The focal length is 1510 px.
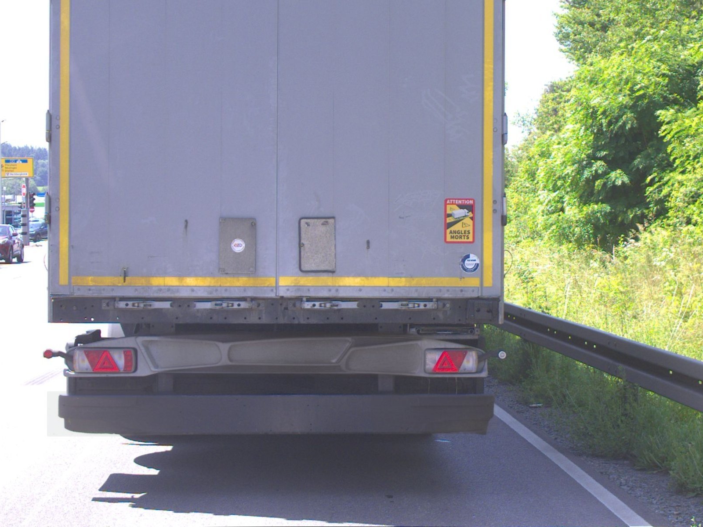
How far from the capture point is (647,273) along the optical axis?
25.1 metres

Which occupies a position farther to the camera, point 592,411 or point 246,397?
point 592,411

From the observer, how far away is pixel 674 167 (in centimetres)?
2856

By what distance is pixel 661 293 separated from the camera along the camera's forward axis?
70.6 ft

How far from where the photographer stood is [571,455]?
10393 millimetres

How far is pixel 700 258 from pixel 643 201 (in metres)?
6.14

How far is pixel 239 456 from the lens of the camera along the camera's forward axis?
10252 mm

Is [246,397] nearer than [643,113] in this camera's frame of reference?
Yes

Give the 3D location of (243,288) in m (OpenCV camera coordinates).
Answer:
(-0.60, 0.14, 8.34)

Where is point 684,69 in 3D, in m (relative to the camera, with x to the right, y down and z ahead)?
(6.46, -3.74, 29.27)

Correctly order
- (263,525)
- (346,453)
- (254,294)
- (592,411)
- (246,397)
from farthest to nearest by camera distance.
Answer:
(592,411) > (346,453) > (246,397) > (254,294) > (263,525)

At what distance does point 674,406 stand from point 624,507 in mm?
2291

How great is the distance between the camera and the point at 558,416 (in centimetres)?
1282

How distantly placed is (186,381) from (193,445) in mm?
2039

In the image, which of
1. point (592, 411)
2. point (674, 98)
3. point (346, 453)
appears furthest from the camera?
point (674, 98)

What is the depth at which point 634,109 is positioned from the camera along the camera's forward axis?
28815 millimetres

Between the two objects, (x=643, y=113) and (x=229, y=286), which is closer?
(x=229, y=286)

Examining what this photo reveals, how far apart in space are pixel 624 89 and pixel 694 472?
68.8ft

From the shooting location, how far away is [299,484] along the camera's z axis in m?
9.09

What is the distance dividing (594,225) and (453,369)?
21.1 m

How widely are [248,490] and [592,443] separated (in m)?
2.74

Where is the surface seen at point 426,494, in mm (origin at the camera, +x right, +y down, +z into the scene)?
(432, 1322, 8697)

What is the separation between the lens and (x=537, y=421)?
1239 centimetres
